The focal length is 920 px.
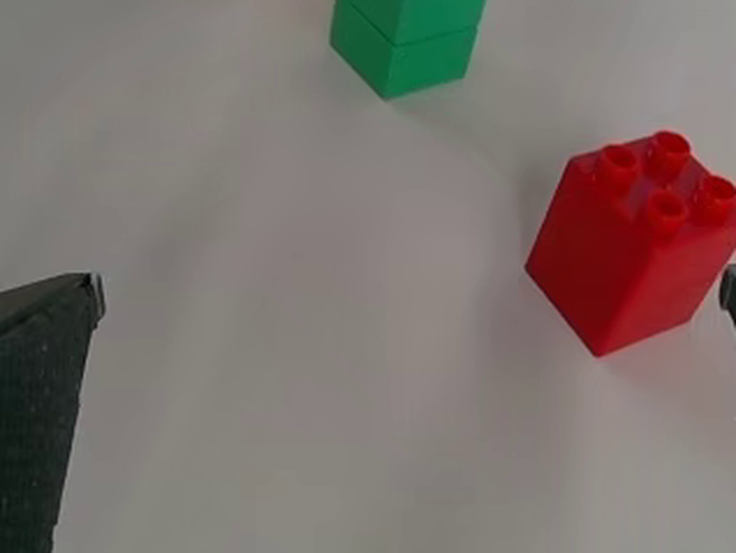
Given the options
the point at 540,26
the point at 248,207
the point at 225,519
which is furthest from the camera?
the point at 540,26

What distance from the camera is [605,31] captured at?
12.57 inches

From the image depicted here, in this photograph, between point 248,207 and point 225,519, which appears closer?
point 225,519

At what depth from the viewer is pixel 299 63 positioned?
0.280 metres

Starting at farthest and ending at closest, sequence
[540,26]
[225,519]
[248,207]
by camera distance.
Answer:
[540,26], [248,207], [225,519]

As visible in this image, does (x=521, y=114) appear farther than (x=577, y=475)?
Yes

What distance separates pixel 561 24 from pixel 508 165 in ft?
0.276

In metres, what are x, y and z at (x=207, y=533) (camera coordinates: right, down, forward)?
(-0.030, 0.049, 0.177)

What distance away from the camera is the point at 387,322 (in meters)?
0.218

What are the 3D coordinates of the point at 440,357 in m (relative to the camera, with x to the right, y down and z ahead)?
(0.017, 0.018, 0.214)

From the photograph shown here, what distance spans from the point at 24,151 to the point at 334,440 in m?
0.114

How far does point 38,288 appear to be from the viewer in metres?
0.095

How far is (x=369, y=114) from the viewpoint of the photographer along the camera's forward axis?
26.9cm

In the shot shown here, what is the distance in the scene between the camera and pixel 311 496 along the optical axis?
0.609 feet

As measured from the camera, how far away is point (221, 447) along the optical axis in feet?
0.622

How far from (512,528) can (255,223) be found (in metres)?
0.098

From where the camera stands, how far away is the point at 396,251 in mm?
235

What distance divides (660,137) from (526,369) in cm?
6.3

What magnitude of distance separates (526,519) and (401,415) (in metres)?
0.034

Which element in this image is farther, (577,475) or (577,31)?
(577,31)

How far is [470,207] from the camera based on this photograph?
250mm

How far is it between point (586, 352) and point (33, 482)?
0.531ft

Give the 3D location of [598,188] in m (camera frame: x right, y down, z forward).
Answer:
(0.052, -0.020, 0.204)
